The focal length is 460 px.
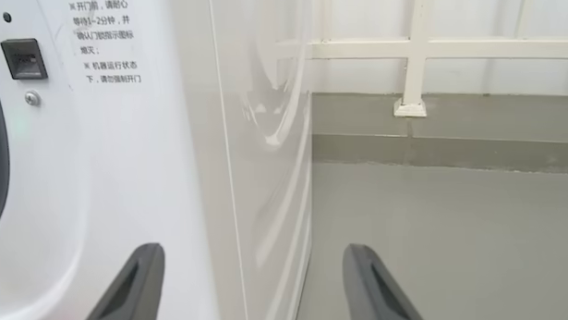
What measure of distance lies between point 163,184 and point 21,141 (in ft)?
0.35

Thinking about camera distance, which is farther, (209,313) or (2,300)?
(2,300)

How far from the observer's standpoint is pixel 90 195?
10.31 inches

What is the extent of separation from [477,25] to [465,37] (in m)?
0.05

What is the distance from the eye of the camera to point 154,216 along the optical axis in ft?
0.84

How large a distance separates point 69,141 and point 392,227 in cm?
73.4

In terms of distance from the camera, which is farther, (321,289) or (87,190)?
(321,289)

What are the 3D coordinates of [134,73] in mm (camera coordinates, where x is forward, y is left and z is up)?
(219, 73, 41)

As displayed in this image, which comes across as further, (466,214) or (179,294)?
(466,214)

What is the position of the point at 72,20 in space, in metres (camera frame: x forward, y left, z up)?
(0.211, 0.099, 0.065)

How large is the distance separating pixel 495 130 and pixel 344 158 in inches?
13.41

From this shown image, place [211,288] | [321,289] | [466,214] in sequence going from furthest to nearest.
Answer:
[466,214] → [321,289] → [211,288]

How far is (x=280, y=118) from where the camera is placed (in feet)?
1.51

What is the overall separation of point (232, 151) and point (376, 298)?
219 mm

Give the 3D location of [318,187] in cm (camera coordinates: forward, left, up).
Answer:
(103.3, -7.1, -6.3)

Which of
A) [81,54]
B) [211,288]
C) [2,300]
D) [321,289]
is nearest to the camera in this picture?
[81,54]

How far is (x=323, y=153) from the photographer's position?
3.714 feet

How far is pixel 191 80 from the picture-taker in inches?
9.00

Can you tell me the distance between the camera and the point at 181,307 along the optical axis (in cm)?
29.0

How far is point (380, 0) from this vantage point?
1.17 metres

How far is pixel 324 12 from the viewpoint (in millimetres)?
1150

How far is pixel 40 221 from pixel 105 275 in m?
0.07

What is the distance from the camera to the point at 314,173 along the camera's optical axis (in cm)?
109.5
